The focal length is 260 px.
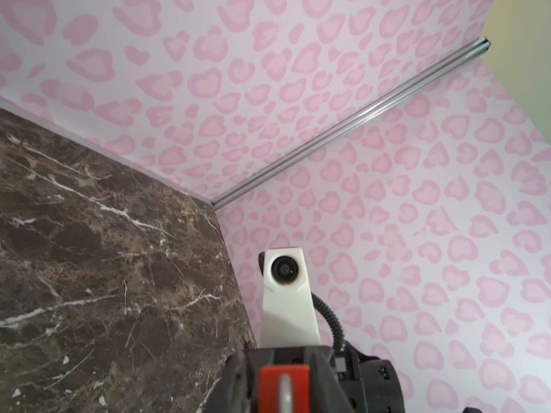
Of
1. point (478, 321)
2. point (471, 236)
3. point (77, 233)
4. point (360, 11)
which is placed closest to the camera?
point (77, 233)

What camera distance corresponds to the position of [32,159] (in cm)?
39.7

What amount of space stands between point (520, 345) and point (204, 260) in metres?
0.806

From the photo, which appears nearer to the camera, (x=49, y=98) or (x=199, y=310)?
(x=49, y=98)

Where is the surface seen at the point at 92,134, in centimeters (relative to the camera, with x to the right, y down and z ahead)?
(-36.6, -13.4, 53.4)

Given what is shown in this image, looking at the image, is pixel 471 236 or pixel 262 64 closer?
pixel 262 64

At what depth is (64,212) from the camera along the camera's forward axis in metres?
0.405

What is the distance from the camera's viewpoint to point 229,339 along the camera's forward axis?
0.643 metres

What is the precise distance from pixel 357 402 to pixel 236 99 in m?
0.580

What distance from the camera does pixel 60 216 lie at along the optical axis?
396 mm

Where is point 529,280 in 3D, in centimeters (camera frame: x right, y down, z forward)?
(63.1, 17.2, 65.4)

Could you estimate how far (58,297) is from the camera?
34.2cm

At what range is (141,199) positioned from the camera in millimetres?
586

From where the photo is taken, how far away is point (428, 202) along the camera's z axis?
76.1cm

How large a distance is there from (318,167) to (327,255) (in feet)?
0.897

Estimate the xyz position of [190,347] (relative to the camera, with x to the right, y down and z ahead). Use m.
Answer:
(-0.167, 0.260, 0.514)

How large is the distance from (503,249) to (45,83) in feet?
3.391

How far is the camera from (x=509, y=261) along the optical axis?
67.5 centimetres

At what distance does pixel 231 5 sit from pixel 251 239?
2.066 ft

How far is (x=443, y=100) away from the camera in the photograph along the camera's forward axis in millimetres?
798

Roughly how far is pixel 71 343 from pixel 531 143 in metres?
1.063

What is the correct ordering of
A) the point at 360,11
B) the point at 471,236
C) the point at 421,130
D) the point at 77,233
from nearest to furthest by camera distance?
the point at 77,233, the point at 360,11, the point at 471,236, the point at 421,130
